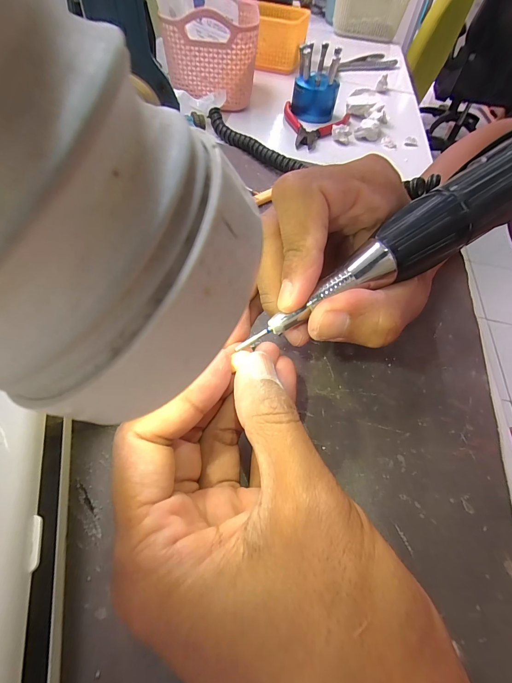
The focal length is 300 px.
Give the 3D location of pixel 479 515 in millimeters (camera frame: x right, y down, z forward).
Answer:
(107, 83, 146)

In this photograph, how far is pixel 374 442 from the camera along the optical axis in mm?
162

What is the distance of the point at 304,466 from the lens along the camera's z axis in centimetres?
8.8

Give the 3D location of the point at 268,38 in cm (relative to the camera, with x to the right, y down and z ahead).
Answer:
(2.1, -50.2, 50.3)

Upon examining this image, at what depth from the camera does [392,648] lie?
0.07 metres

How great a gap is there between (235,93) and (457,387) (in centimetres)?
43.2

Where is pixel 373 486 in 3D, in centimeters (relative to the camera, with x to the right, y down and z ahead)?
(5.8, 7.1, 15.0)

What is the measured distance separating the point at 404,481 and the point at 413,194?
16.9 cm

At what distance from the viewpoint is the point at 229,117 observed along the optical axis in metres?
0.41

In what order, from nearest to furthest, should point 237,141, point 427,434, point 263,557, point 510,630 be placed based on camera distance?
point 263,557, point 510,630, point 427,434, point 237,141

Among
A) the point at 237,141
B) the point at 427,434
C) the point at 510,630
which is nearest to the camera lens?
the point at 510,630

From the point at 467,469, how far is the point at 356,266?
4.95 inches

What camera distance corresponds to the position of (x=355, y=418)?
0.17 metres

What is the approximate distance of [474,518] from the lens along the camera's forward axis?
5.70 inches

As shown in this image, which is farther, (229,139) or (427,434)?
(229,139)

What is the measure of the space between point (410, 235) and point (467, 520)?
13.5cm

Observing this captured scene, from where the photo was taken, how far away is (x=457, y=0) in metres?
0.73

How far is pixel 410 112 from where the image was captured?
0.47m

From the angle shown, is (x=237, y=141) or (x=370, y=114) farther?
(x=370, y=114)

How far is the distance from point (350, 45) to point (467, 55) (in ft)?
5.83

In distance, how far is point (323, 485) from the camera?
8.5 centimetres

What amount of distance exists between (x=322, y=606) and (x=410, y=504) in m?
0.10

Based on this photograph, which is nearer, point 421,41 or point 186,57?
point 186,57
